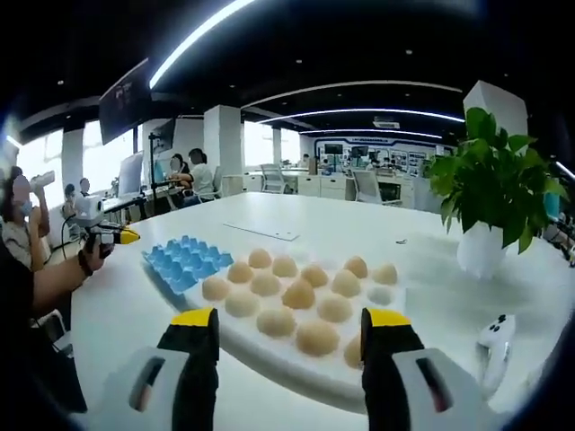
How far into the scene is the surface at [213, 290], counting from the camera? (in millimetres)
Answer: Approximately 232 millimetres.
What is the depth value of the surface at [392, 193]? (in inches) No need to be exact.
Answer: Approximately 90 inches.
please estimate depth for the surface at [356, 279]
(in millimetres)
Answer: It's 245 millimetres away.
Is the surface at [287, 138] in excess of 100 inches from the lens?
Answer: yes
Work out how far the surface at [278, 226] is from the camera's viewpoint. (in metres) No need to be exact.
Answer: Somewhere near 0.61 metres.
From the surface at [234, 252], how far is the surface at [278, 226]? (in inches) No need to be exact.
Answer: About 8 inches.
